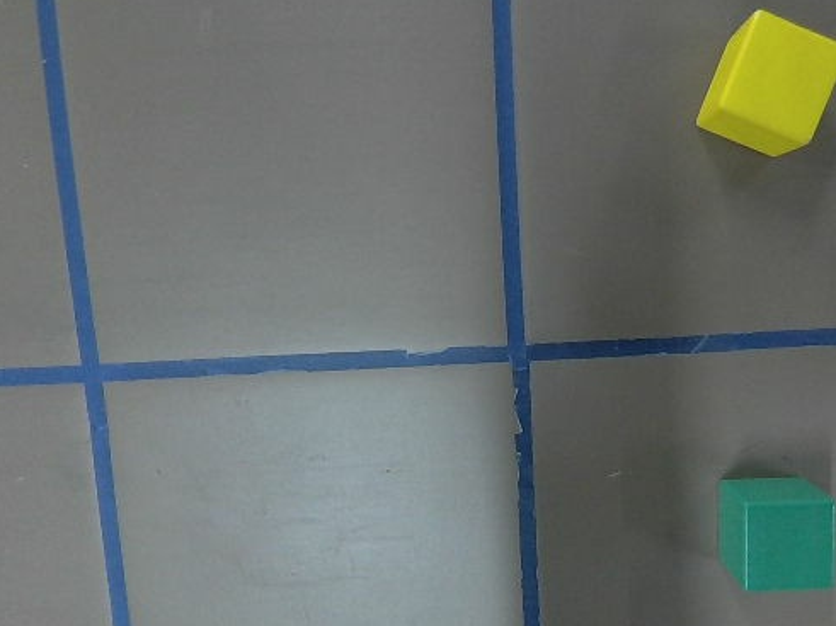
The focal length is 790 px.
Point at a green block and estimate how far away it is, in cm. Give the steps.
Location: (775, 521)
Opposite edges: (719, 534), (833, 534)
Size in the image = 833 − 719 = 114 px
True size ≈ 6.1 cm
Depth = focal length × true size ÷ size in the image = 790 × 6.1 ÷ 114 = 42.3 cm
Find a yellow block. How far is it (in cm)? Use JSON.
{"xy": [772, 87], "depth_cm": 38.4}
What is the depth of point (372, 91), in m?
0.426
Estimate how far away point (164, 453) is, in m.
0.451
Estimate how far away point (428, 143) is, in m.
0.430
